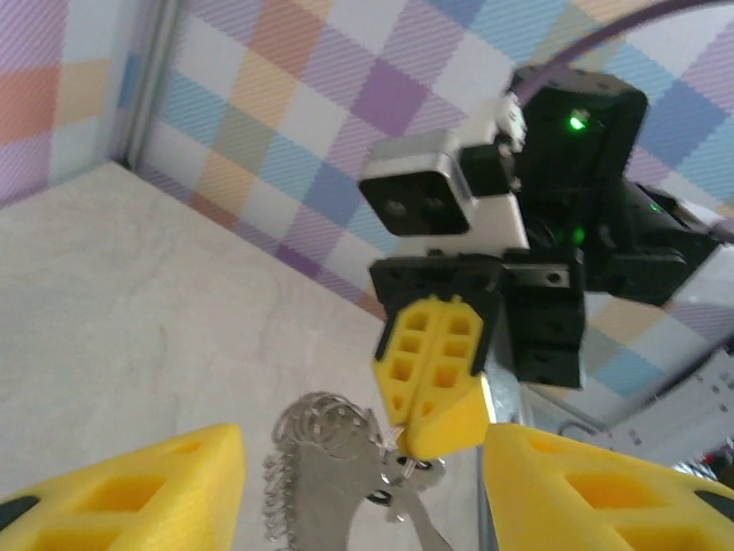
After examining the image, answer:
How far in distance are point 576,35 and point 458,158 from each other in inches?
21.02

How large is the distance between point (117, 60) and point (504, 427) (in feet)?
2.385

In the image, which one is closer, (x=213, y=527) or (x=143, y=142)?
(x=213, y=527)

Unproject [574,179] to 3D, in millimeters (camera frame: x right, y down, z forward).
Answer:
(116, -53, 244)

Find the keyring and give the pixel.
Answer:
[314,476]

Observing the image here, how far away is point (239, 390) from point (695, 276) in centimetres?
45.0

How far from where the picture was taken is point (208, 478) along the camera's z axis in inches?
2.87

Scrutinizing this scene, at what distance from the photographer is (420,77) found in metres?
0.633

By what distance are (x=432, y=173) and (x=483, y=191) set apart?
27mm

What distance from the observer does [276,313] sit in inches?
25.69

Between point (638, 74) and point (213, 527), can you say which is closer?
point (213, 527)

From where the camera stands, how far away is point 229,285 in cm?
64.7

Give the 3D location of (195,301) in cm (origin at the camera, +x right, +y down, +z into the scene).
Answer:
(-21.7, 3.2, 59.2)

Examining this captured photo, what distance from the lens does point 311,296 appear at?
720 mm

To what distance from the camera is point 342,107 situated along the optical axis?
0.674 m

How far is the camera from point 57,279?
0.513 m

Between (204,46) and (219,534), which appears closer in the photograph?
(219,534)

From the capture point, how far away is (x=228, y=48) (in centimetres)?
66.1
